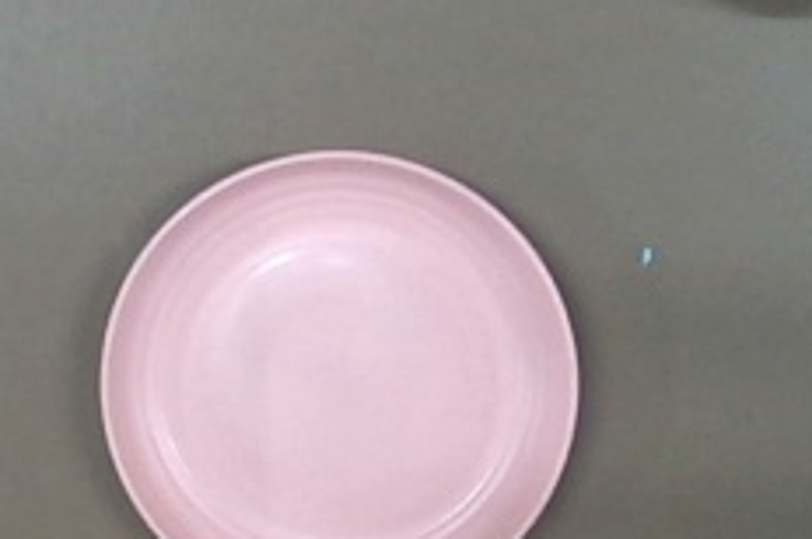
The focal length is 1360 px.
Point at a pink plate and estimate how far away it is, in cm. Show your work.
Position in the image: (337, 383)
Opposite edges: (99, 385), (579, 385)
Size in pixels = 579 - 99 = 480 px
Actual size ≈ 20.4 cm
Distance from the camera = focal length * actual size / size in pixels = 1360 * 20.4 / 480 = 57.8 cm
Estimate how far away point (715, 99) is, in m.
0.560
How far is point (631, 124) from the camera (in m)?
0.564
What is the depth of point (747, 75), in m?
0.557
